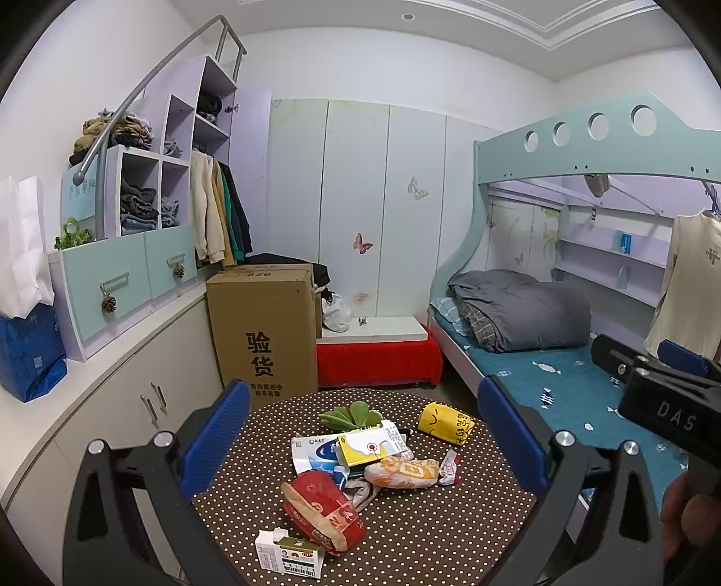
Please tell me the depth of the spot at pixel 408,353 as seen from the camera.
Depth: 1613 millimetres.
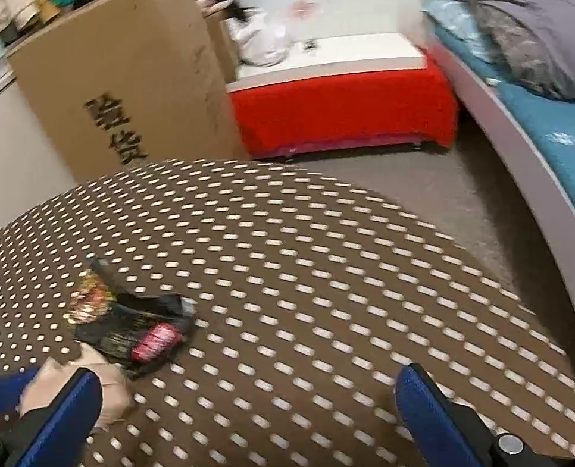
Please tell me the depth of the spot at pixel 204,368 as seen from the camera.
Depth: 157 millimetres.
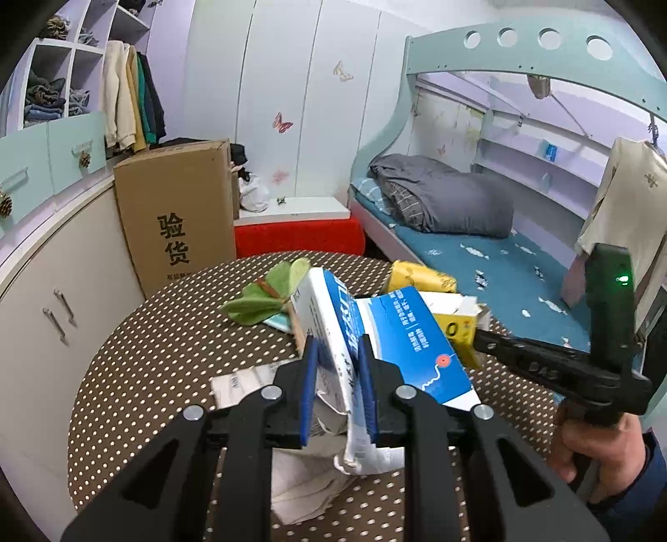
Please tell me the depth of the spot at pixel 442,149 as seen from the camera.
Depth: 1722 millimetres.
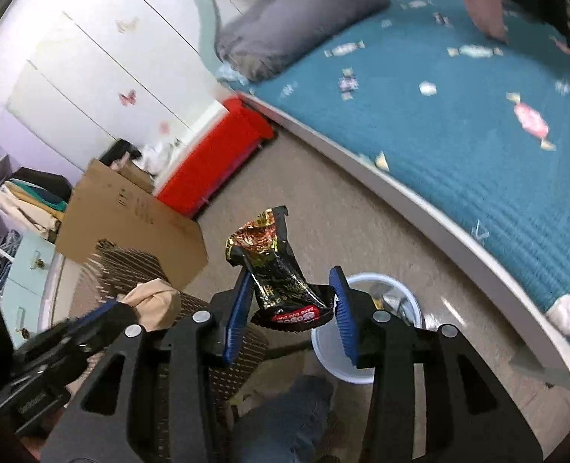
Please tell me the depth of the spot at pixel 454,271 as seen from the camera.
Depth: 575 millimetres.
